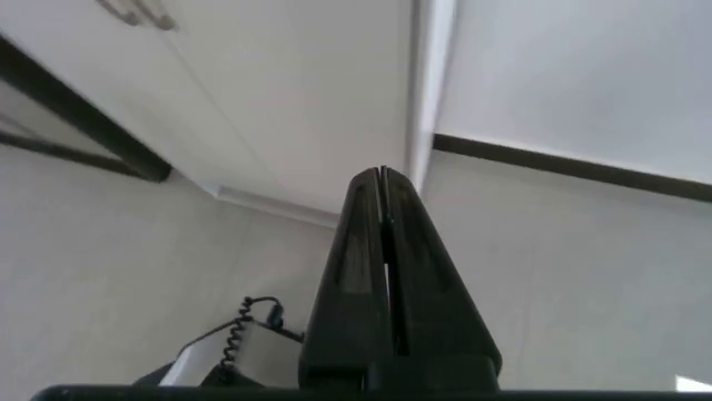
As the crow flies, the surface at (227, 204) to the surface at (299, 309) is 36 cm.
The straight-line distance between the surface at (296, 318) and the surface at (309, 284) is 9 cm.
In camera coordinates, the surface at (299, 309) has a depth of 90 cm.
The surface at (309, 284) is at a depth of 92 cm.
The surface at (296, 318) lies at roughly 90 cm from the camera.
The distance from the camera to the surface at (227, 204) is 101 cm.
